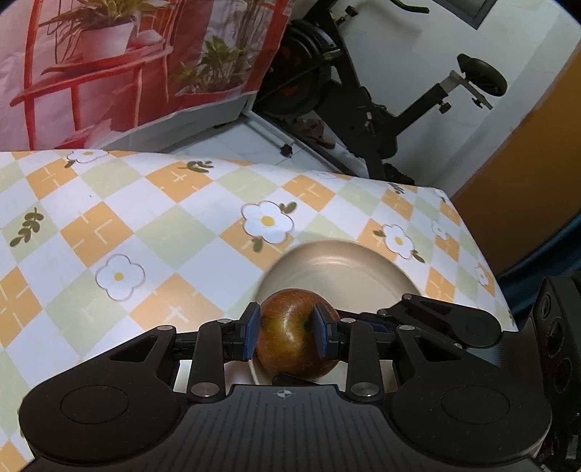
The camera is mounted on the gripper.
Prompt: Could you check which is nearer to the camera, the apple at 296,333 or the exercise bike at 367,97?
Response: The apple.

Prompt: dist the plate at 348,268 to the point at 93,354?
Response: 24.2 centimetres.

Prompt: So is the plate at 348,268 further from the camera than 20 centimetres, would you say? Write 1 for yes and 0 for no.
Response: 1

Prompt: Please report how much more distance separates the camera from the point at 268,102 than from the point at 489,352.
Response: 102.8 centimetres.

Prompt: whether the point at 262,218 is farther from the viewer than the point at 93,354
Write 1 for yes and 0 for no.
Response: 1

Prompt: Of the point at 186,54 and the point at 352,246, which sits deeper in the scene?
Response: The point at 186,54.

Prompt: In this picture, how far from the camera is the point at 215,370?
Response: 7.1 centimetres.

